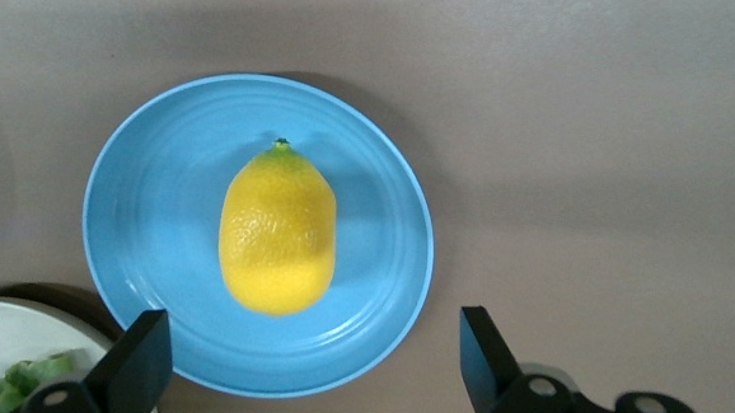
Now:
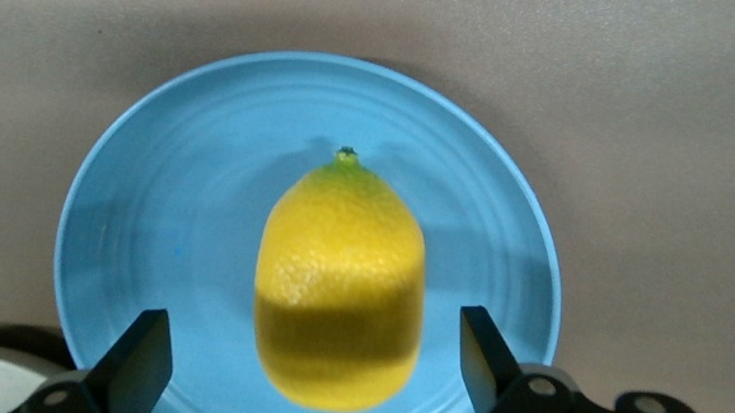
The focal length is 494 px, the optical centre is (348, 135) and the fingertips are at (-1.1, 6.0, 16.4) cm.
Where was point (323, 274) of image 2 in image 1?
[260, 221]
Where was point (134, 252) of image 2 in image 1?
[138, 216]
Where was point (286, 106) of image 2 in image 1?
[242, 109]
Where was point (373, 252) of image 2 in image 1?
[291, 207]
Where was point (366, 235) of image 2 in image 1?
[288, 197]
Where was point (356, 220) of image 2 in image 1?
[282, 187]
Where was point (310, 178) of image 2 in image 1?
[256, 160]
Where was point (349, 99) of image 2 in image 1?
[287, 104]
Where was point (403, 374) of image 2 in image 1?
[321, 290]
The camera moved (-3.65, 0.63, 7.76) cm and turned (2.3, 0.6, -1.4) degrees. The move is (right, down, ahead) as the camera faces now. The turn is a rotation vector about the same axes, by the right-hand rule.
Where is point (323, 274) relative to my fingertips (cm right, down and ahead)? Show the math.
In image 1: (260, 221)
Lens distortion: small
Without the rotation = (260, 221) rotated by (-2.3, -0.6, 1.4) degrees = (252, 240)
Shift in x = 252 - 323 = -71 px
Pixels from centre = 252 - 348 = -96 px
Depth = (focal length × move right - pixels from centre × move ahead) / shift = (494 × (-3.65) - (-96) × 7.76) / (-71) = (-1803.1 - (-744.96)) / (-71) = -1058.14 / (-71) = 14.9 cm
Right of the camera = (x - centre x) × depth / focal length = (323 - 348) × 14.9 / 494 = -0.8 cm
Down from the camera = (y - centre y) × depth / focal length = (274 - 135) × 14.9 / 494 = 4.2 cm
From the fingertips = (right, down, depth) - fingertips = (-0.8, 4.2, 14.9) - (-1.1, 6.0, 16.4) = (0.3, -1.8, -1.5) cm
Between the fingers? no
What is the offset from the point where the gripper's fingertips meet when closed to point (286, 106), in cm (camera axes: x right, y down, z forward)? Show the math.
In image 1: (242, 109)
Lens distortion: small
Without the rotation = (242, 109) rotated by (-2.3, -0.6, 1.4) degrees = (237, 126)
Shift in x = 237 - 286 = -49 px
Pixels from centre = 237 - 348 = -111 px
Depth = (focal length × move right - pixels from centre × move ahead) / shift = (494 × (-3.65) - (-111) × 7.76) / (-49) = (-1803.1 - (-861.36)) / (-49) = -941.74 / (-49) = 19.2 cm
Right of the camera = (x - centre x) × depth / focal length = (286 - 348) × 19.2 / 494 = -2.4 cm
Down from the camera = (y - centre y) × depth / focal length = (106 - 135) × 19.2 / 494 = -1.1 cm
From the fingertips = (right, down, depth) - fingertips = (-2.4, -1.1, 19.2) - (-1.1, 6.0, 16.4) = (-1.3, -7.1, 2.8) cm
Between the fingers? no
